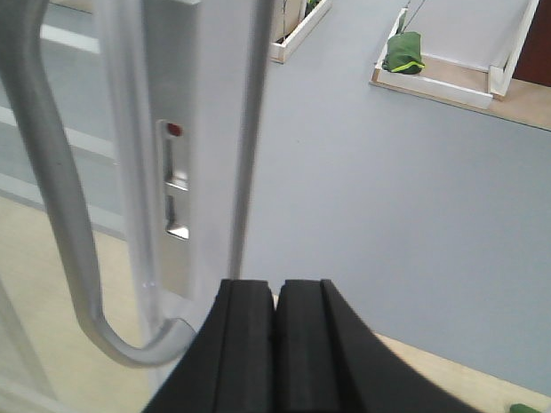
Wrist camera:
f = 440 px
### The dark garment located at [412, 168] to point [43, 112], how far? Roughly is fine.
I can't find the dark garment in this picture.

### depth of the single curved grey metal handle located at [58, 199]
Roughly is fine.
24 centimetres

### Locate a narrow metal lock plate with one point.
[173, 192]

